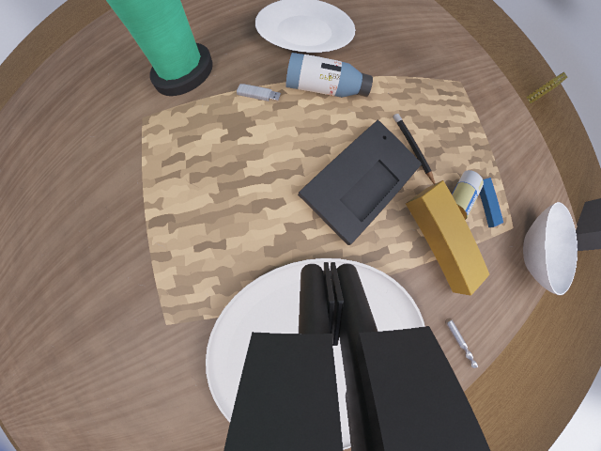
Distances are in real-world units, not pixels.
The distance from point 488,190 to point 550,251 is 211 millimetres.
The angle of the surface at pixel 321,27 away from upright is 90°.
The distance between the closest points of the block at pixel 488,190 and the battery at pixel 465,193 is 14 millimetres.
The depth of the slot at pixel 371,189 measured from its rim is 5 millimetres.
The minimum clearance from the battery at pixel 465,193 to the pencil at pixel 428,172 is 22 millimetres.
